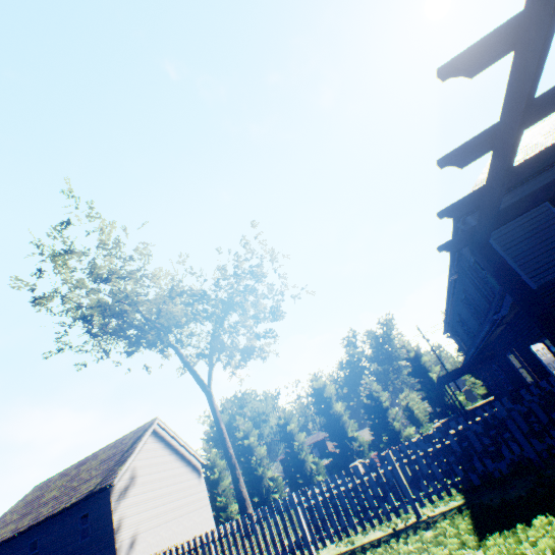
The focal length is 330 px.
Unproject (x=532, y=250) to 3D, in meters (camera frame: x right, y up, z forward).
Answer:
(8.28, 0.87, 10.55)

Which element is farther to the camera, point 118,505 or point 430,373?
point 430,373

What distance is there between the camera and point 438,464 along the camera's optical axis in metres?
9.52

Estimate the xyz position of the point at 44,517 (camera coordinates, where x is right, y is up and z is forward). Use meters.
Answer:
(-16.82, -17.38, 23.30)

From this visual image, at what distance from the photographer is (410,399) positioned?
54991 mm

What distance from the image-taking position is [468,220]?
38.3ft

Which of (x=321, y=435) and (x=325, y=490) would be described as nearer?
(x=325, y=490)

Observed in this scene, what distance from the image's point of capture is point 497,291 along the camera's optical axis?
1270cm

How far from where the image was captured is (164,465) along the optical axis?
2707 cm

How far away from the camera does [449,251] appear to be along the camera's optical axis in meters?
3.82

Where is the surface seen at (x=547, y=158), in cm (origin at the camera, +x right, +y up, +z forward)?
(246, 108, 297)

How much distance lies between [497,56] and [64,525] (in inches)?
1268

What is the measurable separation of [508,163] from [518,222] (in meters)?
10.8

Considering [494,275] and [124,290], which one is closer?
[494,275]

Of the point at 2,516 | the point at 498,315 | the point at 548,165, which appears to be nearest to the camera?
the point at 548,165

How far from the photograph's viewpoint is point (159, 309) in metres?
23.5

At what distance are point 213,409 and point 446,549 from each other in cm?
1807

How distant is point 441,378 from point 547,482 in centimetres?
1583

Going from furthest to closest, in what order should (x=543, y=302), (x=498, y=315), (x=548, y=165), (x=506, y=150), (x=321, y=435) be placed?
(x=321, y=435) > (x=498, y=315) > (x=543, y=302) > (x=548, y=165) > (x=506, y=150)

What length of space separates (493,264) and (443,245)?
1.82 ft

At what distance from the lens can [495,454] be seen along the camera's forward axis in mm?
6745

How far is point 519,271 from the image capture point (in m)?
10.5

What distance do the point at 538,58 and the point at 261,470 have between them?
42315 mm
